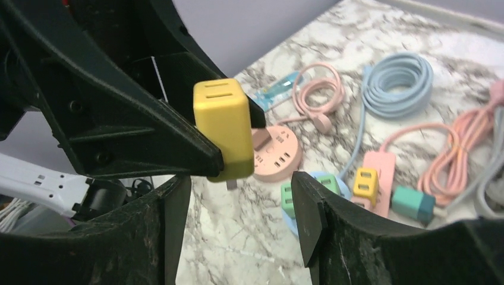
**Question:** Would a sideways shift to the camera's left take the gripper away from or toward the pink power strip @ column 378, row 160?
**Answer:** Away from

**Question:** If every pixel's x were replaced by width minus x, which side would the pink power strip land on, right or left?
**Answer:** Left

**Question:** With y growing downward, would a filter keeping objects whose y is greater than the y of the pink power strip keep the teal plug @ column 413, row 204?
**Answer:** Yes

